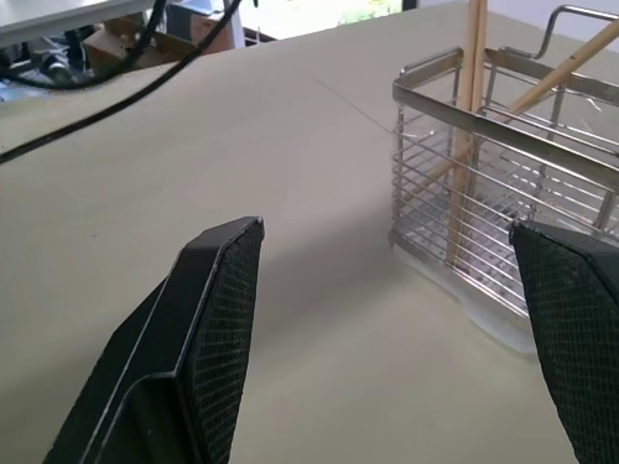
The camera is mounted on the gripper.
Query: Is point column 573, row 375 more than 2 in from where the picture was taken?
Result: Yes
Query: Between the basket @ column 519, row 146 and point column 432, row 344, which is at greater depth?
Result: Of the basket @ column 519, row 146 and point column 432, row 344, the one farther from the camera is point column 432, row 344.
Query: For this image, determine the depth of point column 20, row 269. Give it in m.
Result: The distance from the camera to point column 20, row 269 is 0.390 m.
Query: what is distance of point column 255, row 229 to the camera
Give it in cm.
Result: In camera coordinates, point column 255, row 229 has a depth of 9.7 cm.
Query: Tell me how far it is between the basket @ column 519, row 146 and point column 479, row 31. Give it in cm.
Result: The segment joining the basket @ column 519, row 146 and point column 479, row 31 has a length of 9.9 cm.
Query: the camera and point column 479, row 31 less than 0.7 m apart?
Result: Yes
